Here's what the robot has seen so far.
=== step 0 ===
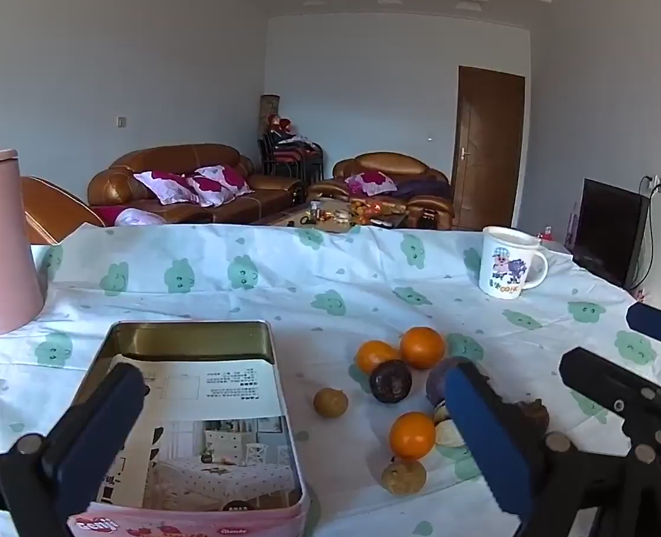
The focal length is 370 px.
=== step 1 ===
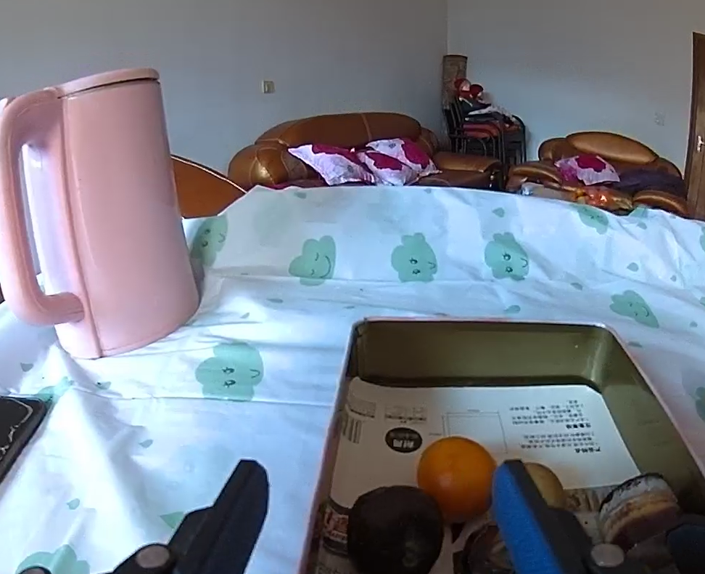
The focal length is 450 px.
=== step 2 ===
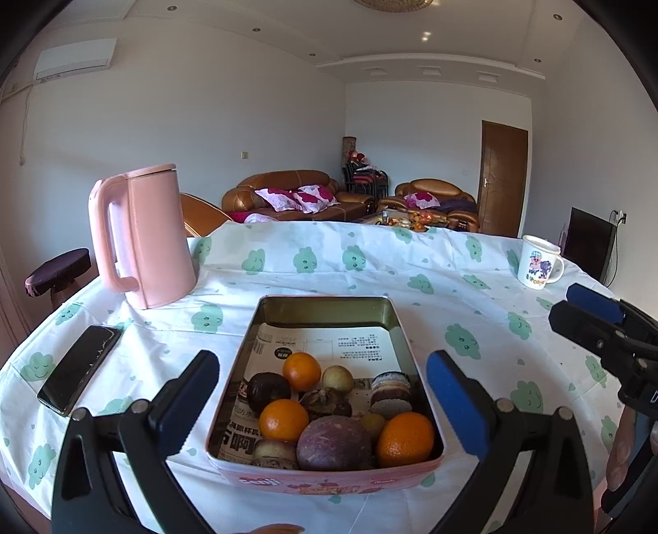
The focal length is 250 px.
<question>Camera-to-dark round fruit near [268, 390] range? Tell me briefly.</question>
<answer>Roughly 18 cm from the viewpoint.</answer>
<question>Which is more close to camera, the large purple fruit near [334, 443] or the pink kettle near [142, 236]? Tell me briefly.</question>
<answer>The nearer one is the large purple fruit.</answer>
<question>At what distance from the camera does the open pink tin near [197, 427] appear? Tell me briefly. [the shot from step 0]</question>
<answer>25 cm or so.</answer>
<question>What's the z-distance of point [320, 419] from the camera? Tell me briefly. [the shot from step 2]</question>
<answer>Roughly 14 cm from the viewpoint.</answer>
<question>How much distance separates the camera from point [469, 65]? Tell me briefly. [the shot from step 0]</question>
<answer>It's 379 cm away.</answer>
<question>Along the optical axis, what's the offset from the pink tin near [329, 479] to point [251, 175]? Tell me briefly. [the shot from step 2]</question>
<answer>Point [251, 175] is farther by 274 cm.</answer>
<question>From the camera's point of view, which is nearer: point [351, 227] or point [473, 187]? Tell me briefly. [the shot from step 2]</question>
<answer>It looks like point [351, 227] is nearer.</answer>
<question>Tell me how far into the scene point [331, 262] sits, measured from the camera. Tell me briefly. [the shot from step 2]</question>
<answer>It's about 47 cm away.</answer>
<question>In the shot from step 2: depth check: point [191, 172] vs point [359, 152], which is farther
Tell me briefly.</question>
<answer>I'd go with point [359, 152].</answer>
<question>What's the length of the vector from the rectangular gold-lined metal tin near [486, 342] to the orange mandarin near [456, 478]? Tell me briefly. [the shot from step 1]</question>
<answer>Close to 10 cm.</answer>
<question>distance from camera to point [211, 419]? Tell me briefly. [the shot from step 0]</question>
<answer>It's 26 cm away.</answer>
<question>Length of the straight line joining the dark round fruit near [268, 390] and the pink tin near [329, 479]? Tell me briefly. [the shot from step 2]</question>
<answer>They're about 9 cm apart.</answer>
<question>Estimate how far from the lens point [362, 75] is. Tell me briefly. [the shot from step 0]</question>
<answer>Roughly 419 cm.</answer>
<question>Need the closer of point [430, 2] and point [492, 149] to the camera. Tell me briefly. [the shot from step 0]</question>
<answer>point [430, 2]</answer>
